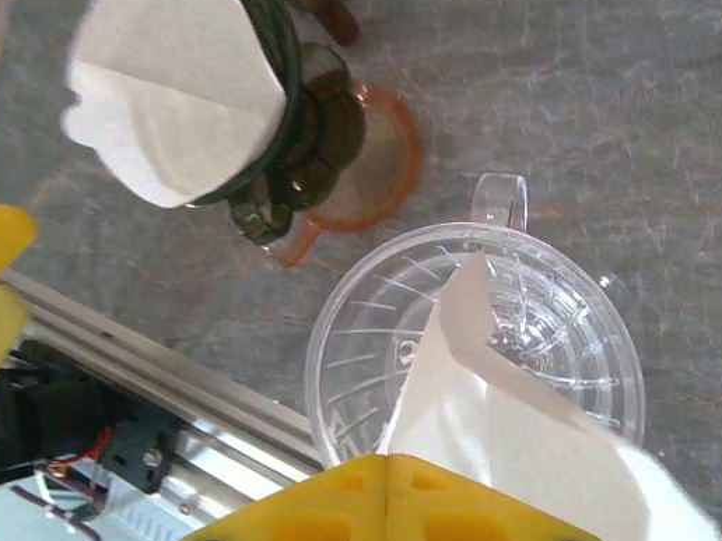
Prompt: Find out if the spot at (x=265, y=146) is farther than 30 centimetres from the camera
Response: No.

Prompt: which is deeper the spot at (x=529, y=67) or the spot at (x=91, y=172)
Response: spot at (x=91, y=172)

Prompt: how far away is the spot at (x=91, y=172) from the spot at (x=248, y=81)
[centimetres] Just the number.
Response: 35.3

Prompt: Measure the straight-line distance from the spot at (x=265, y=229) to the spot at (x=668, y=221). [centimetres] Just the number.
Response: 22.6

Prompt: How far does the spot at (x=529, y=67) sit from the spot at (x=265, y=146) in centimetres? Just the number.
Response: 20.1

